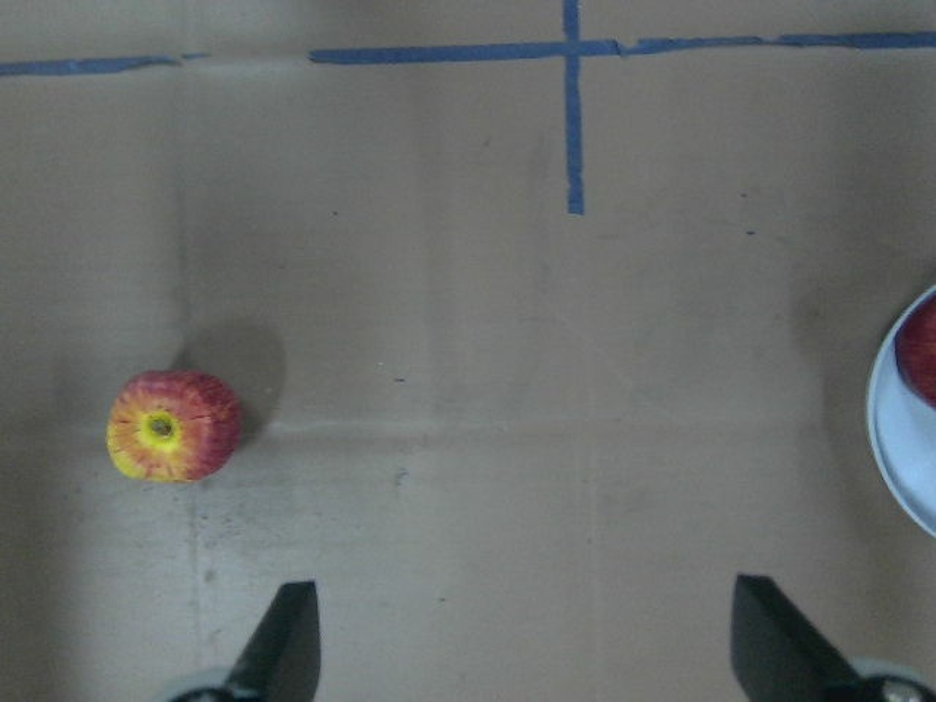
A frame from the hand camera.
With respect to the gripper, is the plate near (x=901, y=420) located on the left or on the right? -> right
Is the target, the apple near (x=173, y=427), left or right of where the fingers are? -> left
